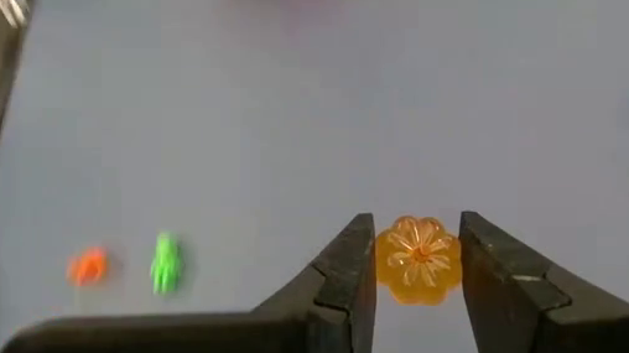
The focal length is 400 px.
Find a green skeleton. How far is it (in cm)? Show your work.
Position in the image: (165, 266)
Edges: (166, 233), (166, 291)
Span in pixels = 291 − 233 = 58 px
Physical span ≈ 3.9 cm
Depth = focal length × physical span ÷ span in pixels = 400 × 3.9 ÷ 58 = 26.9 cm
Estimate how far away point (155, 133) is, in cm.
33.2
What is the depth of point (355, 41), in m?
0.318
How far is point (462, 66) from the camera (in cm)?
28.5
